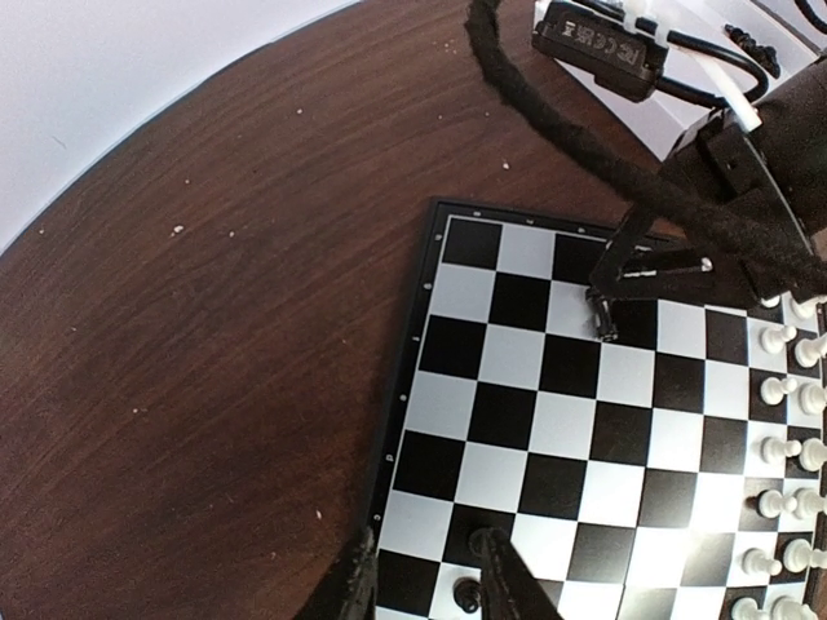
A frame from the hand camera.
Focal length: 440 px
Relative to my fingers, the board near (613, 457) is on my right.
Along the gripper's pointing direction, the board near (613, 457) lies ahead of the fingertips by 9.2 centimeters.
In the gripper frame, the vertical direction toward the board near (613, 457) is down.
